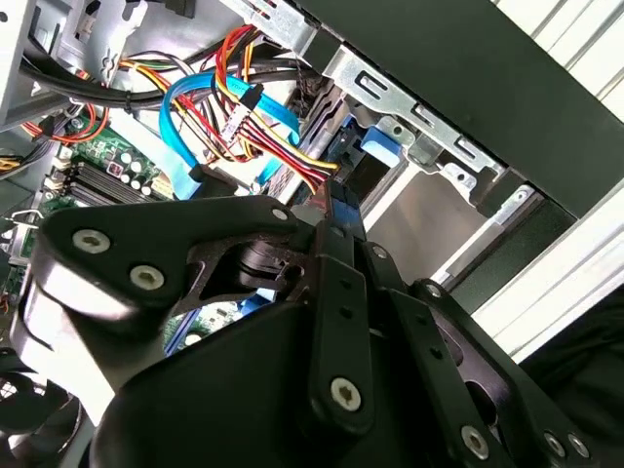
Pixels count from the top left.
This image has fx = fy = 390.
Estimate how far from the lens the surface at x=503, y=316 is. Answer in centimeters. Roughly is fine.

From the viewpoint of this photo, the surface at x=503, y=316 is 41 cm away.

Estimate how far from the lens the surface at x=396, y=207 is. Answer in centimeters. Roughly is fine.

From the viewpoint of this photo, the surface at x=396, y=207 is 31 cm away.

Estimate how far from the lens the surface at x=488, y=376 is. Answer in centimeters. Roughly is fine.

From the viewpoint of this photo, the surface at x=488, y=376 is 10 cm away.

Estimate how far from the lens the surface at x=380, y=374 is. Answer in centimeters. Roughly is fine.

From the viewpoint of this photo, the surface at x=380, y=374 is 8 cm away.

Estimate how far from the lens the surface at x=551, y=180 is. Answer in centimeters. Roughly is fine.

From the viewpoint of this photo, the surface at x=551, y=180 is 15 cm away.

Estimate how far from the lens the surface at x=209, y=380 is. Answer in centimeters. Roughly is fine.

From the viewpoint of this photo, the surface at x=209, y=380 is 6 cm away.

